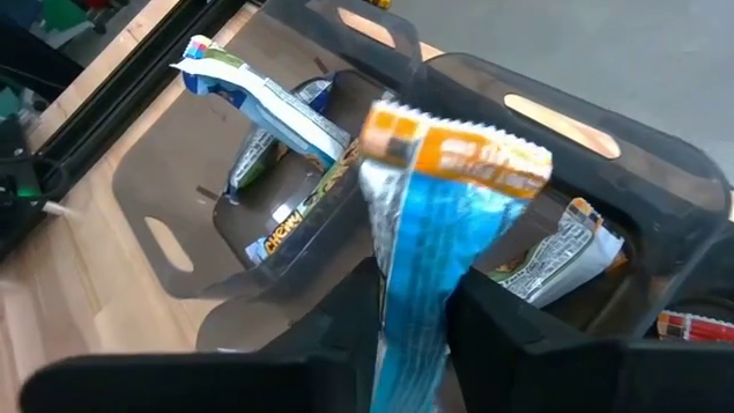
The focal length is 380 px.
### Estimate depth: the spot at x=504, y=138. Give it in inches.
3.1 inches

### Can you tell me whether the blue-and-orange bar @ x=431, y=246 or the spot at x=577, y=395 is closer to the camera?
The spot at x=577, y=395

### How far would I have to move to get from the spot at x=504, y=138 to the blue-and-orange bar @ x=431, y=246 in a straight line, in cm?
2.8 centimetres

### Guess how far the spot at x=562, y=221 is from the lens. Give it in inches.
7.1 inches

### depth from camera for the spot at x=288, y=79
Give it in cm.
34.5 centimetres

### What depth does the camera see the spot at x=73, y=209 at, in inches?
16.0 inches

